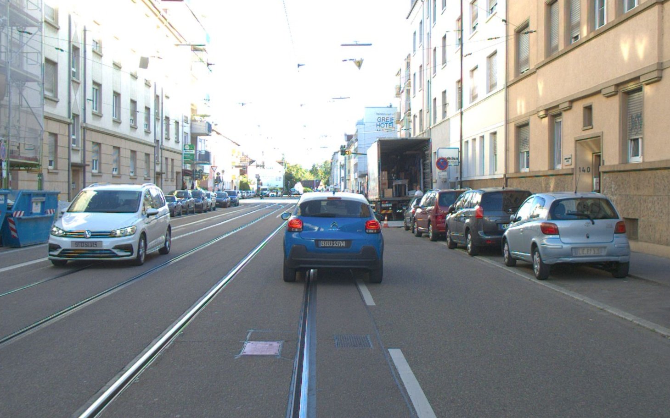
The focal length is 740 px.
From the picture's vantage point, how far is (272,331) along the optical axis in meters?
8.07

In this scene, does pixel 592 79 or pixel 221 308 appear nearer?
pixel 221 308

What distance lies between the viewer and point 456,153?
39368mm

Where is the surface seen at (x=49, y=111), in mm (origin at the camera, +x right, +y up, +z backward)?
(-13141, 4311, -34154)

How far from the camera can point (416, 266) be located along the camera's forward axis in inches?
600

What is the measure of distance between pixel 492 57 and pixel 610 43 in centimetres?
1416

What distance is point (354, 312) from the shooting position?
31.3ft

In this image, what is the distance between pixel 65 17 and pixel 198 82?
1604 inches

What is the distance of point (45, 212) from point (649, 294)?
1759cm

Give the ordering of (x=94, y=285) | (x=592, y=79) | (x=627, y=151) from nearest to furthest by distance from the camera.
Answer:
(x=94, y=285), (x=627, y=151), (x=592, y=79)

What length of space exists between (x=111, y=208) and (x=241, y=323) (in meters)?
10.0

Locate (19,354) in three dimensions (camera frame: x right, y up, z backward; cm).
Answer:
(-293, -129, -696)

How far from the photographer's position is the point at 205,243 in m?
21.2

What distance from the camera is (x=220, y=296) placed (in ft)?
35.5

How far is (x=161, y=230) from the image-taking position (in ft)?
54.9

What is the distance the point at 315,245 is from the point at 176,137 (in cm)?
5633

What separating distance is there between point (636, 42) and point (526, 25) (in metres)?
10.5

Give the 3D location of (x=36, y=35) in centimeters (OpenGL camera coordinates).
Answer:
(-1115, 617, -2760)

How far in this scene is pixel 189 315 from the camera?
9165mm

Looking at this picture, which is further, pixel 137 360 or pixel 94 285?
pixel 94 285

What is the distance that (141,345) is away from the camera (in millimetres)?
7355

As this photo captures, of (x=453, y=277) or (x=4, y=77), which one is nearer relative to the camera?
(x=453, y=277)

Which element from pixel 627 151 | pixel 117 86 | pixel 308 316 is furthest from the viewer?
pixel 117 86
